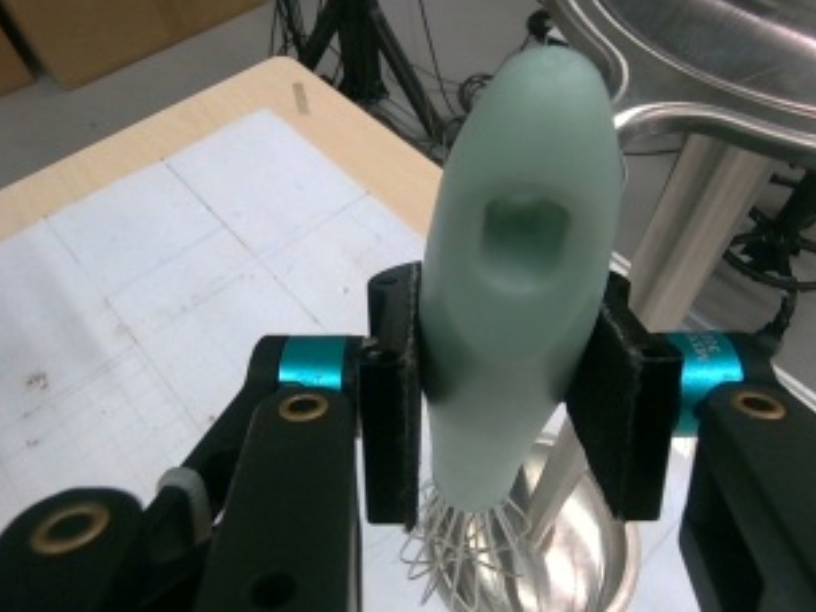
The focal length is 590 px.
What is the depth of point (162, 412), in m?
0.464
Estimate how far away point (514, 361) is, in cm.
8.5
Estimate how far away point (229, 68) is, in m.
1.827
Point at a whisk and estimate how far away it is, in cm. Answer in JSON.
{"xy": [524, 218], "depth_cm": 7.5}
